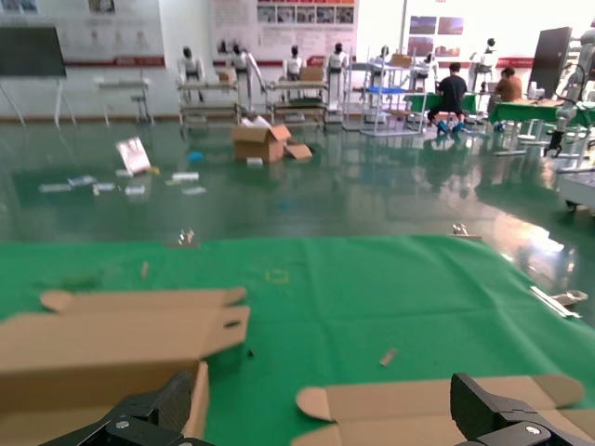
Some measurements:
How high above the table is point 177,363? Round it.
5cm.

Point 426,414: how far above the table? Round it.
0cm.

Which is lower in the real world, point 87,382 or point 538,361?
Point 538,361.

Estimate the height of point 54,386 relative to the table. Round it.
3cm.

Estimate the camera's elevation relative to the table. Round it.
32cm.

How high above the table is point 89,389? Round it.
2cm.

